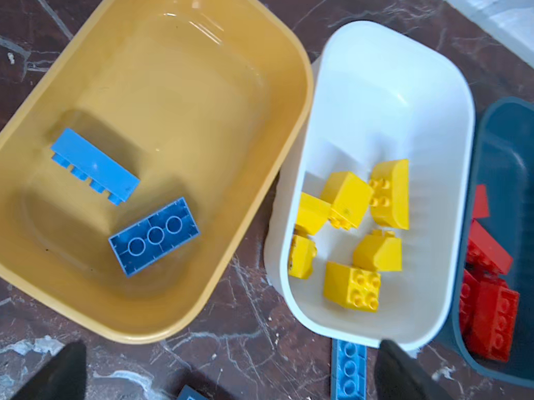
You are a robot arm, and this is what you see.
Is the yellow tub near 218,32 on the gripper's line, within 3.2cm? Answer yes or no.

No

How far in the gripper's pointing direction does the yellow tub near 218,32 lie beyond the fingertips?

27.0cm

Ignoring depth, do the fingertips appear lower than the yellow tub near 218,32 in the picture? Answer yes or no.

Yes

